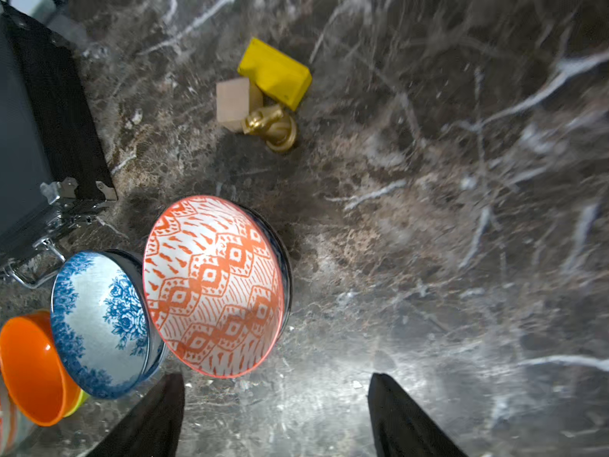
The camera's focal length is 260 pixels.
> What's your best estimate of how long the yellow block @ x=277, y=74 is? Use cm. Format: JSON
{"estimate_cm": 6.2}
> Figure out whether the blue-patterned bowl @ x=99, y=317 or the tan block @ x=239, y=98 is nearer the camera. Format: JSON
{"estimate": "tan block"}
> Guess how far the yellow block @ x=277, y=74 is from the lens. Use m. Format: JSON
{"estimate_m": 0.211}
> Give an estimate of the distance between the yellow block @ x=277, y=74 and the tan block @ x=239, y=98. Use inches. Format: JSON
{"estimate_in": 1.5}
